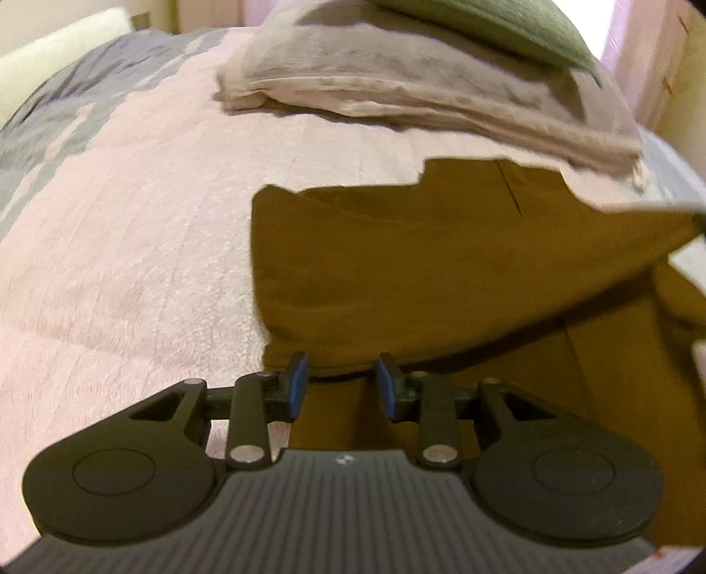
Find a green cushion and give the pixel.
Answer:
(498, 26)

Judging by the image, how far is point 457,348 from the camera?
18.7cm

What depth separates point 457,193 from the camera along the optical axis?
308mm

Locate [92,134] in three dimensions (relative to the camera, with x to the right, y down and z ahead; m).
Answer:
(-0.427, -0.263, 0.374)

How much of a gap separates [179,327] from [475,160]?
350 millimetres

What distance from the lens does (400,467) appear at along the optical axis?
0.062 metres

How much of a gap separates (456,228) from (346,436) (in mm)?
178

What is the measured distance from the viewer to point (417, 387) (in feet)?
0.349

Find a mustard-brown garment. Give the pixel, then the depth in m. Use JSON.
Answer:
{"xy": [441, 264], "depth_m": 0.226}

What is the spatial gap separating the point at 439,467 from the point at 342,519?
24mm

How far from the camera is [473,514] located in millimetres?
48

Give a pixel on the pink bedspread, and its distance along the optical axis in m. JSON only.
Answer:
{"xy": [132, 243], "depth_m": 0.252}

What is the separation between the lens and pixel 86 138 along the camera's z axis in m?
0.366

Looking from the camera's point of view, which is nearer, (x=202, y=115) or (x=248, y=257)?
(x=248, y=257)

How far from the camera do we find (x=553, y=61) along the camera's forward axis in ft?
1.091

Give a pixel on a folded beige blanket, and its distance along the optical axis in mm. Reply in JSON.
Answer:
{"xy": [397, 79], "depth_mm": 367}

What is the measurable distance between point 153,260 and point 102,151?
28.8cm

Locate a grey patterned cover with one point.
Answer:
(53,110)

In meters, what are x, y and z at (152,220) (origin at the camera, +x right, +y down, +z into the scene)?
(-0.188, -0.069, 0.269)

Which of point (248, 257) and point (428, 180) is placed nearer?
point (248, 257)

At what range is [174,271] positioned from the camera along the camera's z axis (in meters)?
0.236
